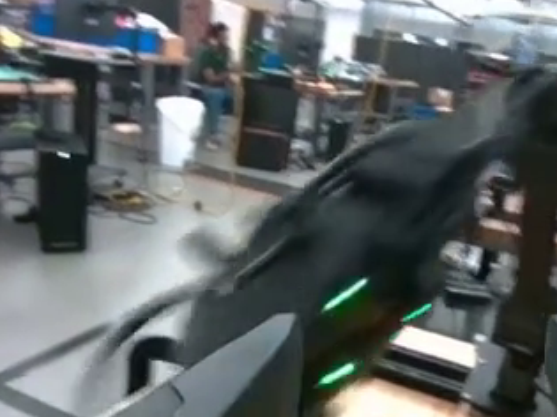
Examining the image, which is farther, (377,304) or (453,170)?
(453,170)

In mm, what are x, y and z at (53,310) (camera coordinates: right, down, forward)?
(-1021, 479, 2843)

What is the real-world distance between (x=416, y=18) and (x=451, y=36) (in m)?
0.37

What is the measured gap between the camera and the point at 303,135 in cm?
593.0

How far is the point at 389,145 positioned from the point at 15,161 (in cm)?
455.8

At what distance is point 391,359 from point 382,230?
0.55 m

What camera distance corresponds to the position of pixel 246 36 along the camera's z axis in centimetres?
568.5

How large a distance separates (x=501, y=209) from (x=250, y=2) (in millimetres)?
4373

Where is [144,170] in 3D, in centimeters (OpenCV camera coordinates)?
(-118.2, -33.4, 553.0)

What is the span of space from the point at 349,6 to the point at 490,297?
11.945 feet

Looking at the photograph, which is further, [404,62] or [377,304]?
[404,62]

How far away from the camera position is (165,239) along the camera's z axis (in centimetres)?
392.3

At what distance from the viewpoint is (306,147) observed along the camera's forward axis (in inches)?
234.84

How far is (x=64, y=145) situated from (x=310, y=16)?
9.515ft

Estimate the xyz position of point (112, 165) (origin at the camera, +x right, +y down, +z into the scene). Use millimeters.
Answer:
(-1413, -366, 5367)

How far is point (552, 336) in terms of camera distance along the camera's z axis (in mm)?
96

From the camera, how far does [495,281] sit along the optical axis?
2.86 meters

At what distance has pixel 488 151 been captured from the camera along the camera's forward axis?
0.35 meters

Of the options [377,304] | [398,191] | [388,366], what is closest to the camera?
[377,304]

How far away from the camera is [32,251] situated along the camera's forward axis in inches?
138.40

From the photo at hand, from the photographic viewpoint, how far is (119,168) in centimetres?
534.7

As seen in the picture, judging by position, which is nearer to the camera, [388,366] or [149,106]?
[388,366]

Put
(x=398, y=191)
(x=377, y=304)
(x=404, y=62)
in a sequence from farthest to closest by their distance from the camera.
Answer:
(x=404, y=62), (x=398, y=191), (x=377, y=304)
